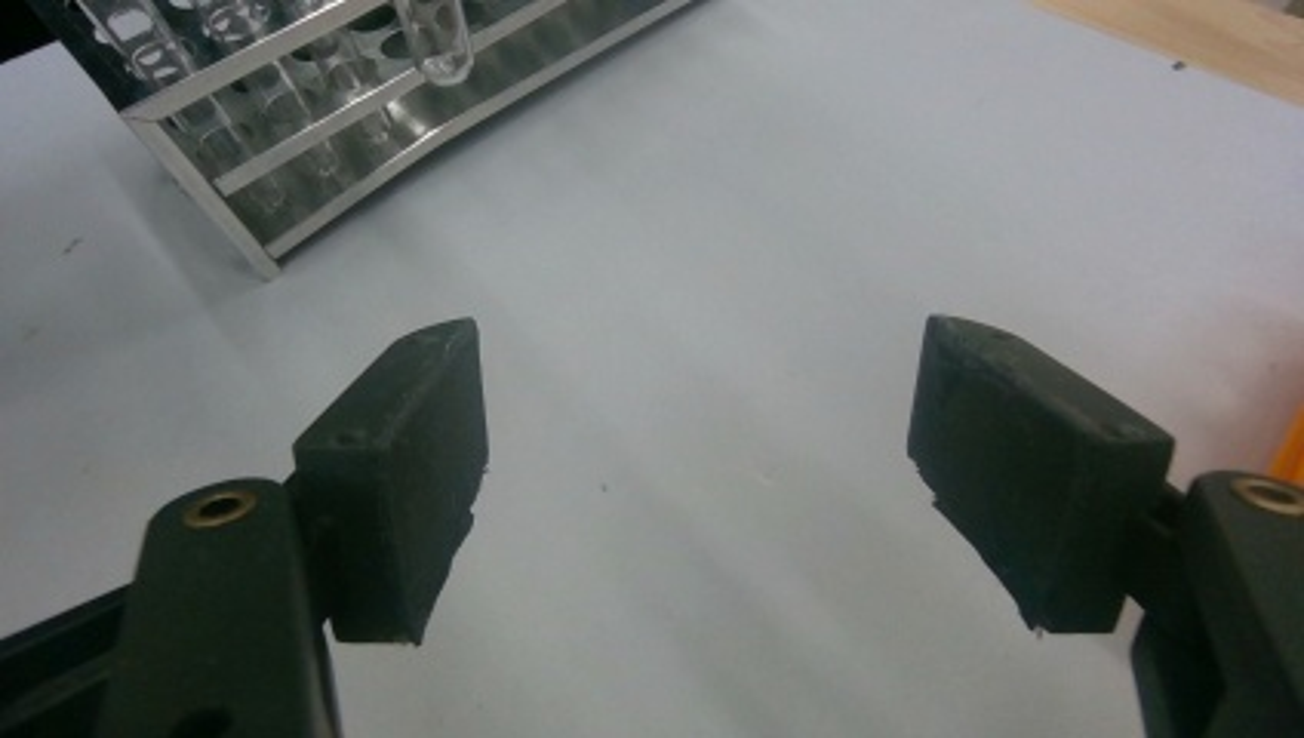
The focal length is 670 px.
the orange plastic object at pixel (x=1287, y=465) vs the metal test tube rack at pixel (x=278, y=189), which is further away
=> My answer is the metal test tube rack.
